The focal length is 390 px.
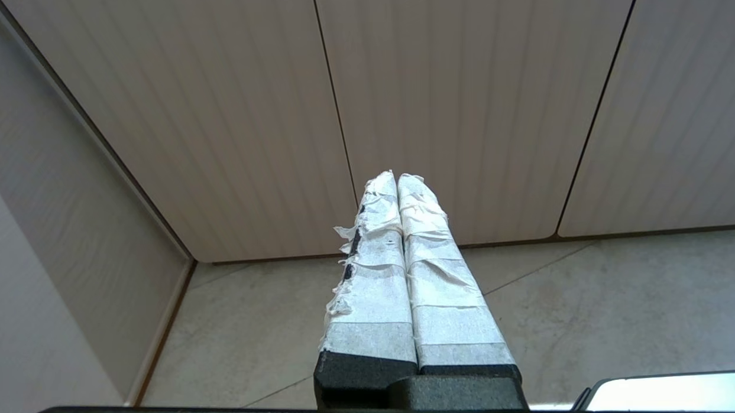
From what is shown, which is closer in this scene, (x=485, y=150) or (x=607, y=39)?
(x=607, y=39)

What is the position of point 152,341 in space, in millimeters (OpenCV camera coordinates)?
(-451, 282, 788)

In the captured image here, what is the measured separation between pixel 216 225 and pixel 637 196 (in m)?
0.865

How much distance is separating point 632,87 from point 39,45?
34.23 inches

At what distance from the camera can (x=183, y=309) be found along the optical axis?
0.861m

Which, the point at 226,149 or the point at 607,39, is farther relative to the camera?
the point at 226,149

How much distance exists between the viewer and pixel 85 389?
2.039 feet

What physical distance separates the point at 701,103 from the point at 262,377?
0.902 meters

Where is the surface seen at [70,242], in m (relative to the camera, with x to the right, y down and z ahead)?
(-0.486, 0.059, 0.614)

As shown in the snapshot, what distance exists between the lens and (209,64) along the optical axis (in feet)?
1.824

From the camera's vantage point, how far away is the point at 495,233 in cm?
84.2

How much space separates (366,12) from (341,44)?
0.056 meters

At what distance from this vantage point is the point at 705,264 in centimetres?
80.0

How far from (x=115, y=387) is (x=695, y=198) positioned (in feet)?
3.843

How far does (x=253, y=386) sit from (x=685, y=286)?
2.917ft

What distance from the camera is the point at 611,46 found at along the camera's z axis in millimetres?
544

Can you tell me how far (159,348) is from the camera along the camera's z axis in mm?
795

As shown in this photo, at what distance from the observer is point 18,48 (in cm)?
55.4

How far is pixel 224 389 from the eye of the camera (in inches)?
28.85

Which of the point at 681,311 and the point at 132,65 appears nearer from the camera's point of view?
the point at 132,65

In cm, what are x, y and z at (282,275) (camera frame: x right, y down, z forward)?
(-20.3, 16.5, 90.8)
